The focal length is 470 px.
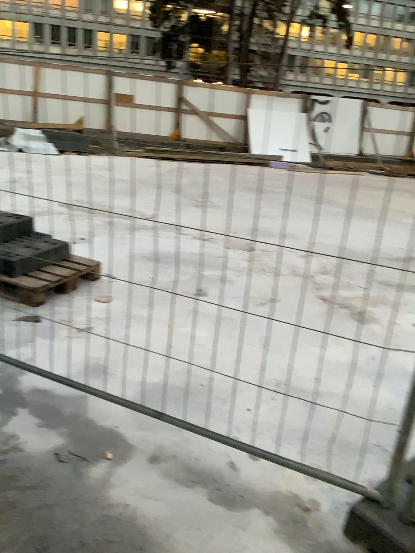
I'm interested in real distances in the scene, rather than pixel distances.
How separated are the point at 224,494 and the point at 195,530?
0.68 ft

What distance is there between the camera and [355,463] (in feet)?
7.11

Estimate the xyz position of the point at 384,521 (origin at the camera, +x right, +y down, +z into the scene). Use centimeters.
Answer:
(64, 88, 171)

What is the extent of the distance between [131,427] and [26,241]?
2.36m

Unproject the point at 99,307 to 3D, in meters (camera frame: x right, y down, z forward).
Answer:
(-0.80, 0.23, 3.53)

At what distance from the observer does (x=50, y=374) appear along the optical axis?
2522 mm

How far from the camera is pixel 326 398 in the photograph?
2654mm

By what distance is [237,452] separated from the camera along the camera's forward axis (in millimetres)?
2153

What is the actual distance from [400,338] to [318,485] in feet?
5.45

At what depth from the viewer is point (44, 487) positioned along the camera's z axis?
1866mm

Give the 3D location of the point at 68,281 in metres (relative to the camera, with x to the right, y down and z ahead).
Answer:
(-1.12, 0.04, 3.80)

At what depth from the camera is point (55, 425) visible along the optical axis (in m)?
2.21

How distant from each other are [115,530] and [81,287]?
7.89ft

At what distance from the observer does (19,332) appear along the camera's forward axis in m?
3.07

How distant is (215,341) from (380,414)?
1.11m

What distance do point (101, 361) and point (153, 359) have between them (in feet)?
1.00

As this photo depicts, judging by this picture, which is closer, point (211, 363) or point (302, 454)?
point (302, 454)

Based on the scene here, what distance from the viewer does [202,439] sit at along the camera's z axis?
7.23 ft

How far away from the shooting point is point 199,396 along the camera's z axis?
101 inches
